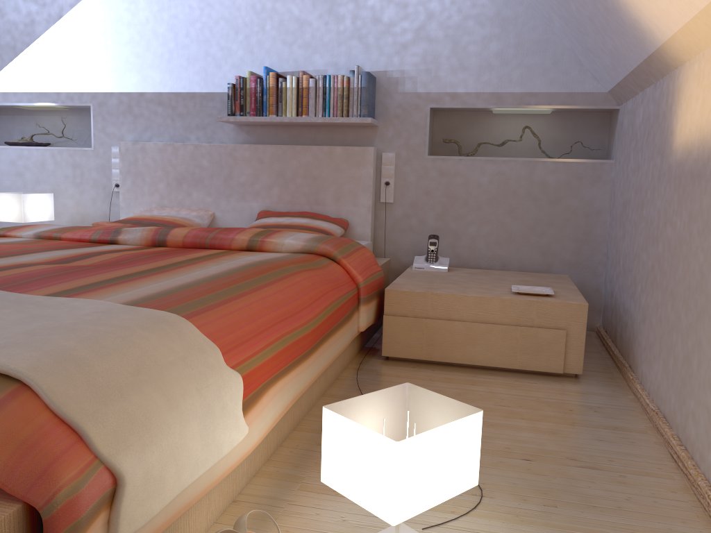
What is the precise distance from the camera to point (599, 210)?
3373mm

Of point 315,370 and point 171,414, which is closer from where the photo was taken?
point 171,414

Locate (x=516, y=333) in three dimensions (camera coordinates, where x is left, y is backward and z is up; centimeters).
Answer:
(-69, -262, -29)

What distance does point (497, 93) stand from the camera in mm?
3416

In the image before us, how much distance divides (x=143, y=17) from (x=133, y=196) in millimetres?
1121

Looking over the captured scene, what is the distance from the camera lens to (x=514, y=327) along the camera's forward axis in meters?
2.62

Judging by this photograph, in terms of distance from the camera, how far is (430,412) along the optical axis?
1.43 metres

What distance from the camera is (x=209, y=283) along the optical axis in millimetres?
1806

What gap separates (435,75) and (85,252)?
2.12 metres

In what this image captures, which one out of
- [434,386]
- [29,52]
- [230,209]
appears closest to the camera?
[434,386]

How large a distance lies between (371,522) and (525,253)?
233cm

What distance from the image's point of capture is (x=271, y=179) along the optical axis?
3680mm

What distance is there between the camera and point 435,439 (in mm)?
1210

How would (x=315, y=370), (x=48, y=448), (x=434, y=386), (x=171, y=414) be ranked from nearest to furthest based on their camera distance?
(x=48, y=448) < (x=171, y=414) < (x=315, y=370) < (x=434, y=386)

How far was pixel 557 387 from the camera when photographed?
2490mm

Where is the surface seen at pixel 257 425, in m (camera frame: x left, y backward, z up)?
(0.23, -1.47, -0.38)

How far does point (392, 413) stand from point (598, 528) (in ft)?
1.87

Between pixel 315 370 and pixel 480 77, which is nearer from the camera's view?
pixel 315 370

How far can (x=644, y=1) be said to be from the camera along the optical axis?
2009mm

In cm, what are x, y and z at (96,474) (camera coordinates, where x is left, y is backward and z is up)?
(38, -90, -31)

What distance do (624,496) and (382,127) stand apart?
248 cm

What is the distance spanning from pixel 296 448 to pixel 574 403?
3.61 ft

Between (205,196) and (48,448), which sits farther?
(205,196)
